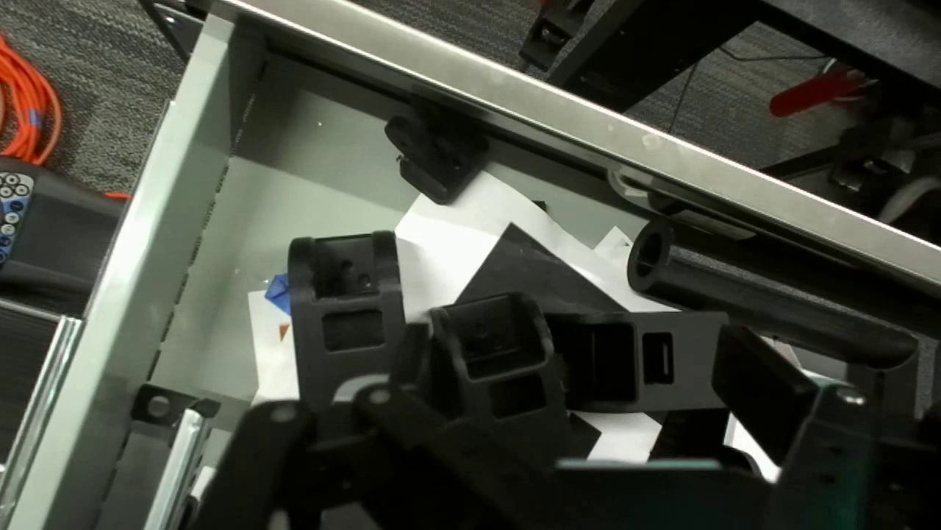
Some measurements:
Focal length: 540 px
Which has the larger distance to the camera, the black tube at column 694, row 269 or the black bracket at column 348, row 313? -> the black tube
The length of the black bracket at column 348, row 313 is what? Roughly is fine. -> 6cm
Teleop here, how wide is the black bracket at column 348, row 313 so I can set the jaws? Roughly is fine. -> 4cm
